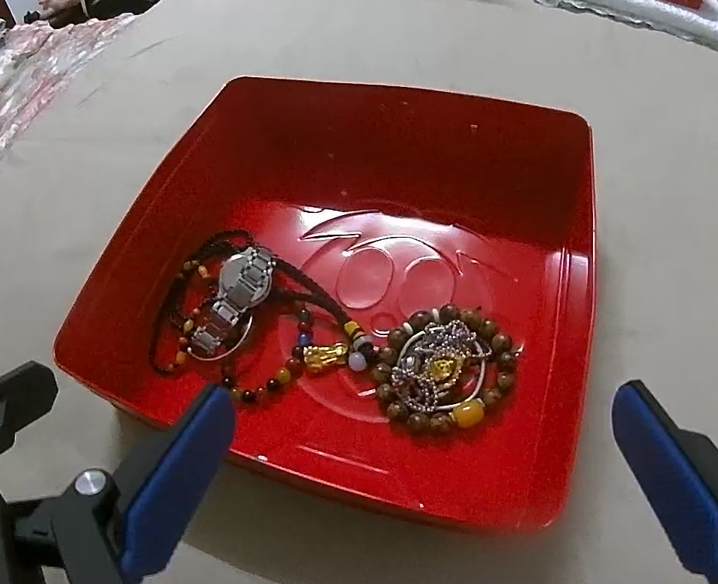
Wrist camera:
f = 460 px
How far is it from the spot at pixel (633, 1) over to the silver watch at pixel (238, 297)? Tell me briefly.
=> Around 22.0 inches, point to point.
Let me know the depth of the spot at pixel (633, 1). Answer in a sentence.
=> That's 16.1 inches.
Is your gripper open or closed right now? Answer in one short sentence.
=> The gripper is open, with its two fingers wide apart.
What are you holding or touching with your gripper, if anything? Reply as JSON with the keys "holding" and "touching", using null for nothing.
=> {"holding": null, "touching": null}
In this image, is the small gold charm at pixel (324, 357) over 20 inches away from the camera? (yes/no)
=> no
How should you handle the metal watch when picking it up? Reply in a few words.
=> Gently, by the band, avoiding snagging the cords.
Find the distance between the silver watch at pixel (238, 297) and the camera. Answer in a sentence.
=> The depth is 10.0 inches.
